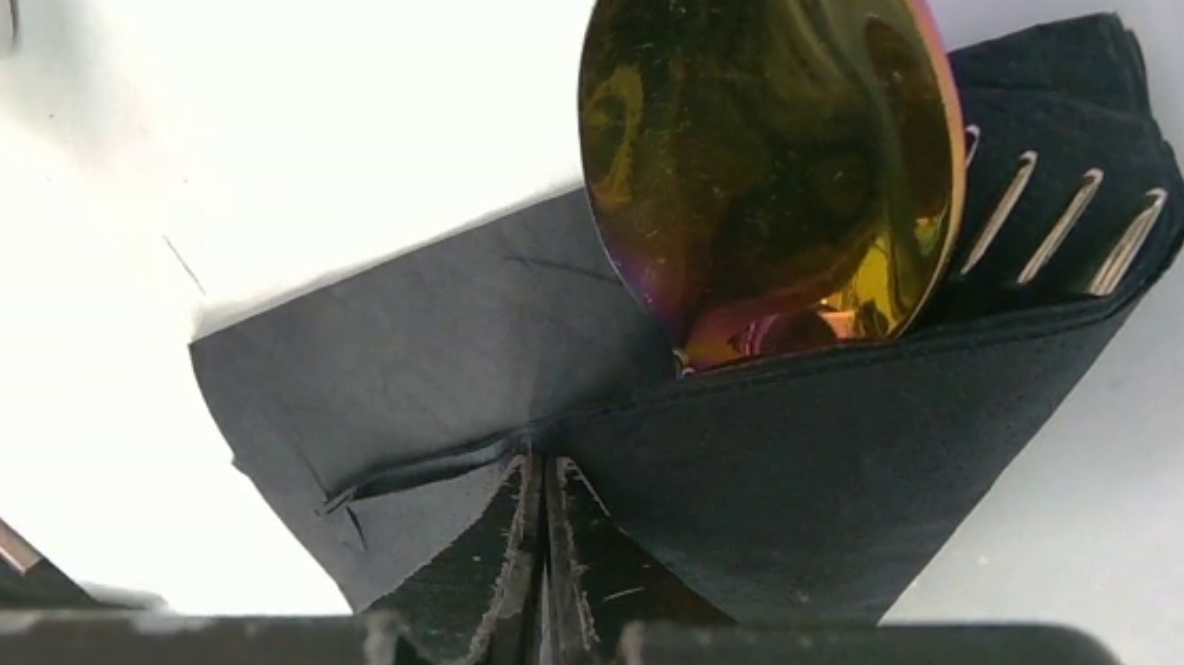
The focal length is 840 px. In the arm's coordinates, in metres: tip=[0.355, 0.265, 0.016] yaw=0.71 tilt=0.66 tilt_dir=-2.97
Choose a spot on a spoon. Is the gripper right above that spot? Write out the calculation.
Spoon: at (776, 149)
Spot straight below the gripper: (556, 459)
Error right in the image: about 0.036 m
Error up in the image: about 0.067 m
Image right, in the arm's axes = (cos(yaw), sin(yaw)) = (cos(0.71), sin(0.71)) = (0.758, 0.652)
Image up, in the arm's axes = (-sin(yaw), cos(yaw)) = (-0.652, 0.758)
Move = error right * image right + error up * image up = 0.036 * (0.758, 0.652) + 0.067 * (-0.652, 0.758) = (-0.016, 0.074) m
Target = tip + move = (0.355, 0.265) + (-0.016, 0.074) = (0.339, 0.339) m
Distance to move = sqrt((-0.016)^2 + 0.074^2) = 0.076 m
Lined up (within 0.02 m)? 0.076 >= 0.02, so no
